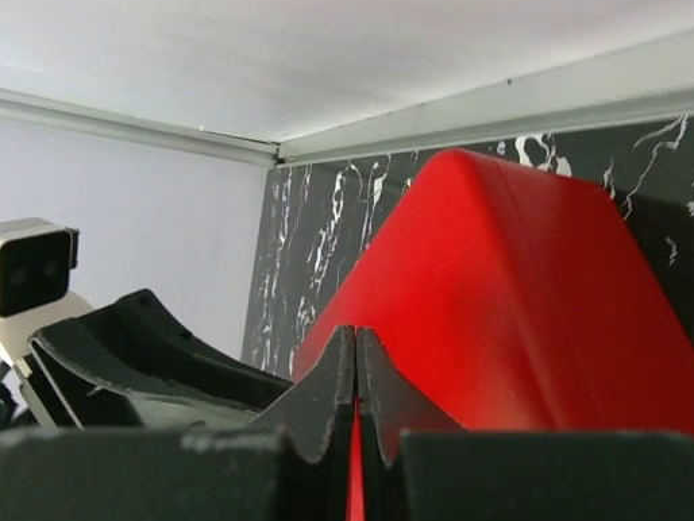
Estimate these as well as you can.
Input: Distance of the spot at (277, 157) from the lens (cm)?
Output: 71.9 cm.
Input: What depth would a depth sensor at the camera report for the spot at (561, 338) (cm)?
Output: 14.0 cm.
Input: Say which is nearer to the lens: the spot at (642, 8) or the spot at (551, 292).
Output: The spot at (551, 292).
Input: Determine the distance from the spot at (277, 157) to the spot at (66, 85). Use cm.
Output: 27.3 cm.
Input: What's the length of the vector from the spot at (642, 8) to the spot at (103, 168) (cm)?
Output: 64.7 cm.
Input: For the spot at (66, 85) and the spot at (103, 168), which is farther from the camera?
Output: The spot at (103, 168).
